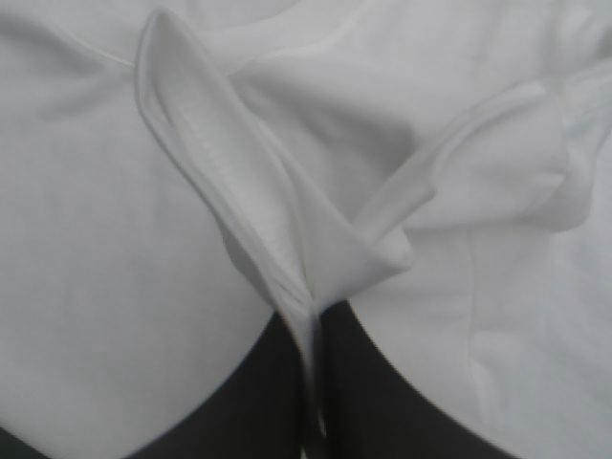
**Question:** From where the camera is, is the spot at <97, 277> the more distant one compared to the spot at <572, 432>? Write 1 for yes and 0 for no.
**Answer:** 1

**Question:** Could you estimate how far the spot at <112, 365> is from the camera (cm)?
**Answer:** 22.5

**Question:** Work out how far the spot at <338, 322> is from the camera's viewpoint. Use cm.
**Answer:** 10.2

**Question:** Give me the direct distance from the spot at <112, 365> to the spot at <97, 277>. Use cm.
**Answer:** 4.2

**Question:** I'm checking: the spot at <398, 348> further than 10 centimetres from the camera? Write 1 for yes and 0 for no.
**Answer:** 1

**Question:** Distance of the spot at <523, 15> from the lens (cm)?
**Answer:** 19.0

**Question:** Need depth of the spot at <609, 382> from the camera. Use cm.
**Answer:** 17.7

